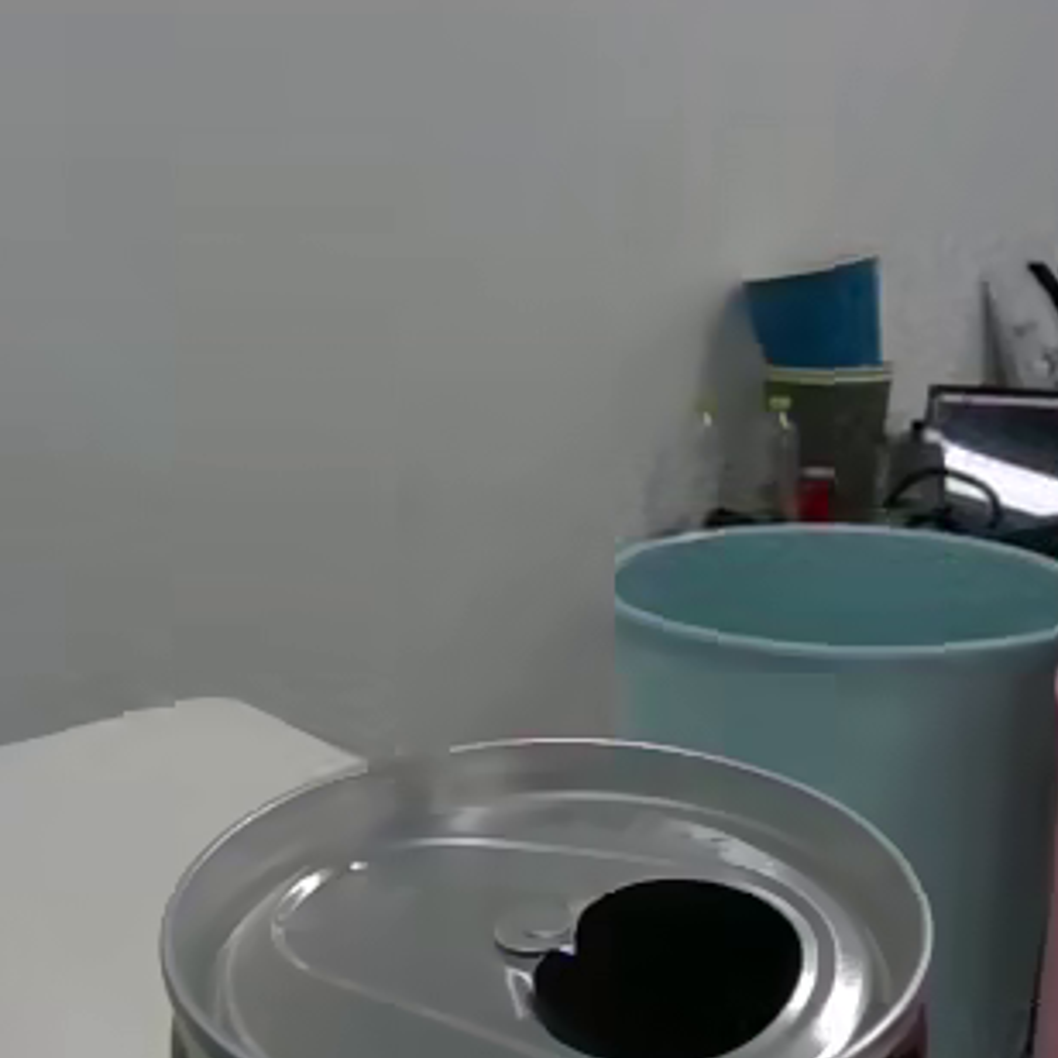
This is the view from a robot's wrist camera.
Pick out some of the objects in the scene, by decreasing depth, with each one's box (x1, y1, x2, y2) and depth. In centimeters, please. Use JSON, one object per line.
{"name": "clear plastic bottle", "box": [646, 398, 725, 536], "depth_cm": 205.1}
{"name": "clear plastic bottle", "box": [739, 395, 800, 522], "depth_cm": 202.6}
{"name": "blue bucket", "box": [742, 258, 883, 371], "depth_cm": 196.6}

